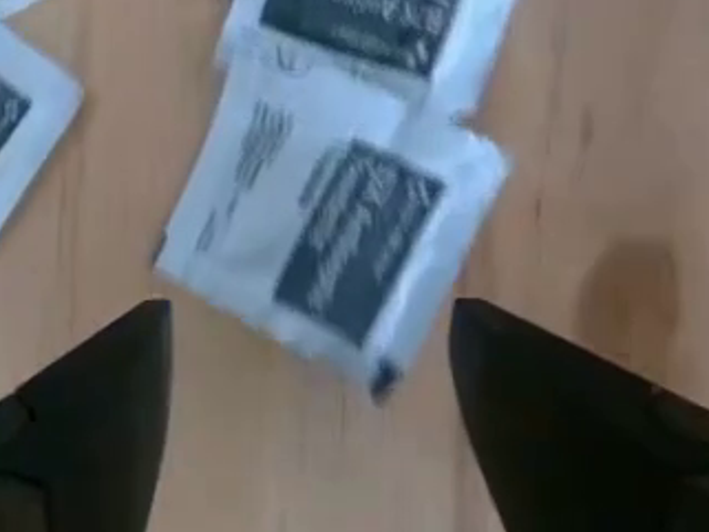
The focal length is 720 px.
Question: Camera-to-white square packet @ 334,230 range in cm? Number only.
Answer: 13.9

Question: how far left right up down to get on the white square packet @ 334,230
Answer in cm. Number only. Count left and up as positive.
Answer: -0.5, 0.2

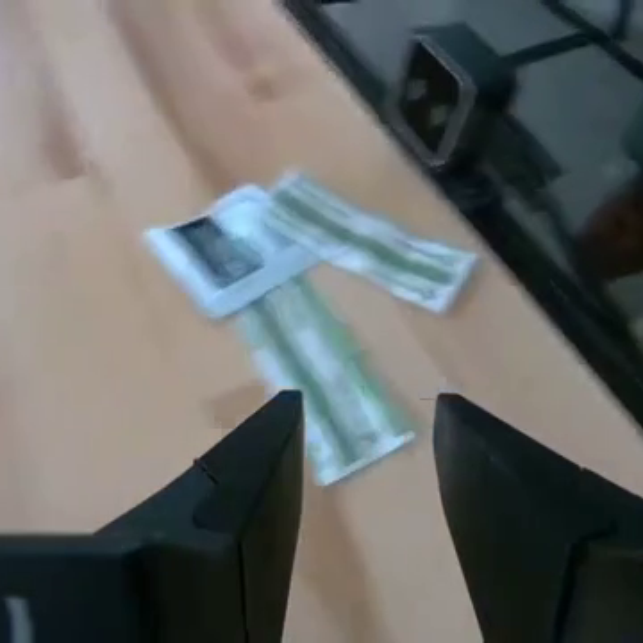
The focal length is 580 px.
Question: Camera-to-square white packet @ 218,250 range in cm? Number only.
Answer: 23.5

Question: how far left right up down to get on the square white packet @ 218,250
Answer in cm. Number only. Use signs: + is left and up.
Answer: 5.4, 0.4

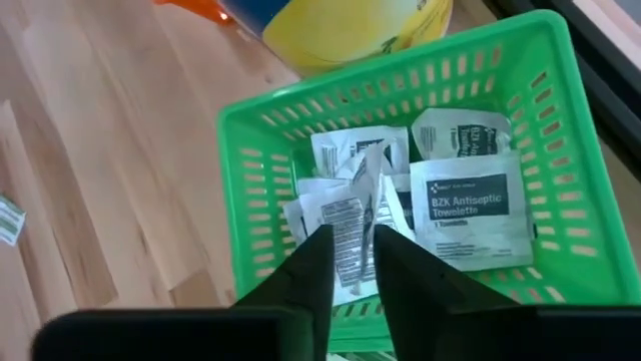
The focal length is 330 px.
Question: Camera-to-white packet @ 351,223 range in cm? Number only.
Answer: 15.4

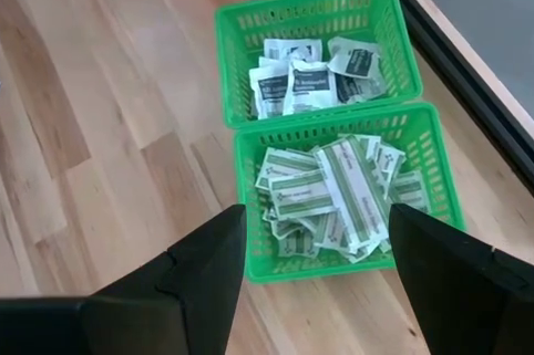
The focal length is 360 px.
Question: Camera-to-green bins @ 311,232 range in cm? Number only.
Answer: 29.1

